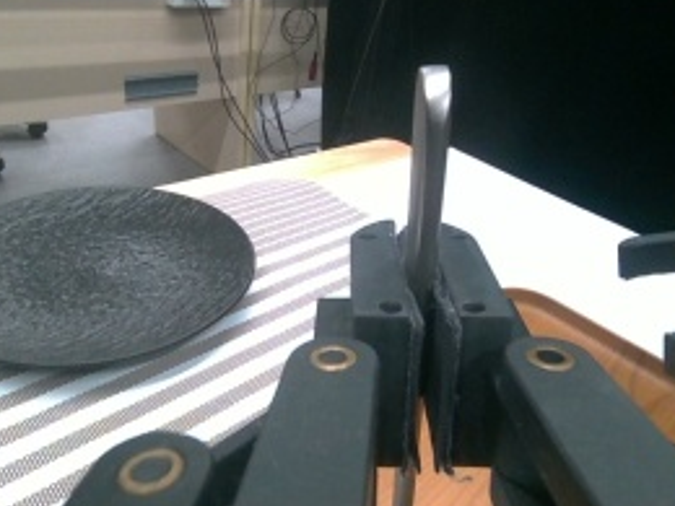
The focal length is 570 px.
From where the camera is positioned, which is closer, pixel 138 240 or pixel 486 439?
pixel 486 439

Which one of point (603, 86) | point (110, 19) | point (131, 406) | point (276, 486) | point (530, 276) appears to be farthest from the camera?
point (110, 19)

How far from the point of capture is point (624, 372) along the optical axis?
0.38 meters

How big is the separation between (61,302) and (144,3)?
1.25 meters

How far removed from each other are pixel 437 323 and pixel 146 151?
83.35 inches

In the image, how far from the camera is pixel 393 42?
150.7 cm

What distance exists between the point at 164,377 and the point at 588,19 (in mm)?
1227

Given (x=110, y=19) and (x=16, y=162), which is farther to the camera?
(x=16, y=162)

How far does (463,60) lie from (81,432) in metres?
1.47

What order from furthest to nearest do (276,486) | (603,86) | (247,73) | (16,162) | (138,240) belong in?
1. (16,162)
2. (247,73)
3. (603,86)
4. (138,240)
5. (276,486)

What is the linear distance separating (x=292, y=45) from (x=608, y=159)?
1.02m

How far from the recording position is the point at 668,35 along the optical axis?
105.3 cm

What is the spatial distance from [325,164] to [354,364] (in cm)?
59.7

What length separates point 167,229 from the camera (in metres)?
0.44

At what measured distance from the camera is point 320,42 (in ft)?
5.97

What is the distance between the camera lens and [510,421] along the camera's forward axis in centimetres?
7.4

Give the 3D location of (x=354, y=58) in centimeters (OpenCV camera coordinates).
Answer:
(4.8, -53.5, 152.6)

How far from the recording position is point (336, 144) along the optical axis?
64.82 inches

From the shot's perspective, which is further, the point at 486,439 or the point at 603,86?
the point at 603,86

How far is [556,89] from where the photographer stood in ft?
4.25

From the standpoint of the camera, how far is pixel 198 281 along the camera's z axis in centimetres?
39.0

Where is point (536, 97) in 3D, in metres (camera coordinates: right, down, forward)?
(0.485, -0.381, 1.347)

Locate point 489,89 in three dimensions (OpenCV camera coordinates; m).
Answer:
(0.404, -0.435, 1.469)
